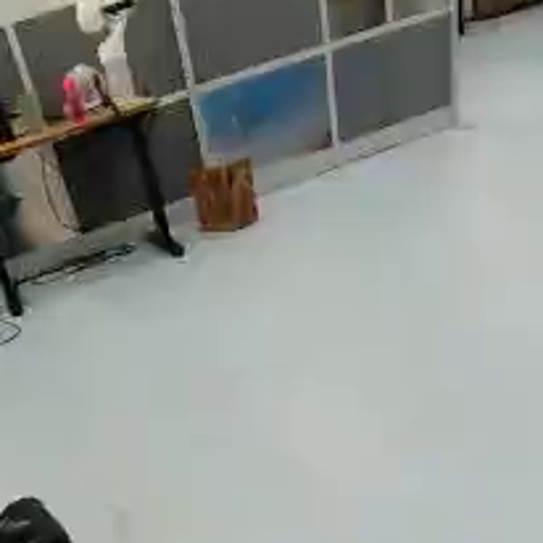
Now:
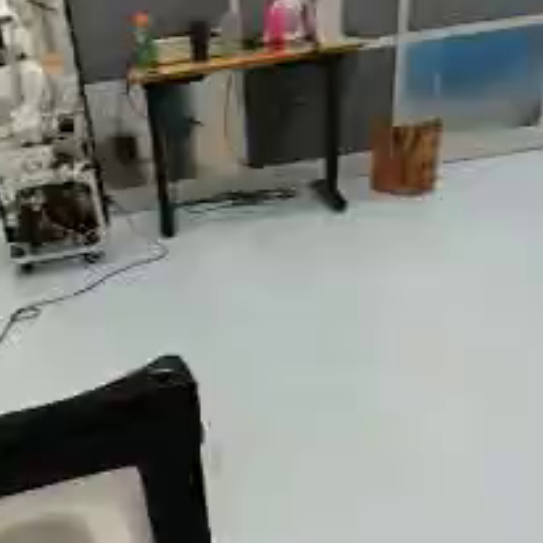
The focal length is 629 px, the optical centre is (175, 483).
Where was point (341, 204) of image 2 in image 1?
[178, 250]
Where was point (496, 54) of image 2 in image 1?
[280, 89]
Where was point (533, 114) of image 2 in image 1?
[327, 137]
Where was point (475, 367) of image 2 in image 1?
[347, 376]
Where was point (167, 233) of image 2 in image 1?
[16, 311]
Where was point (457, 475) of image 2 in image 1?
[363, 487]
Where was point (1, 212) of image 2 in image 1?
out of view
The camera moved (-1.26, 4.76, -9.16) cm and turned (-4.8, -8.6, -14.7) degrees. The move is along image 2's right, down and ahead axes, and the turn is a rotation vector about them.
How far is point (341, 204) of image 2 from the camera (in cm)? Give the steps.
Match in image 1: (178, 250)
Lens distortion: small
Corrected for the turn = (178, 250) rotated by (4.8, 8.6, 14.7) degrees = (344, 205)
Disparity in x = 344 - 341 = 3 px, too small to triangulate
Estimated depth ≈ 327.6 cm
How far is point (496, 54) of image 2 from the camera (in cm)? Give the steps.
Match in image 1: (280, 89)
Lens distortion: too large to triangulate
Estimated depth ≈ 323.1 cm
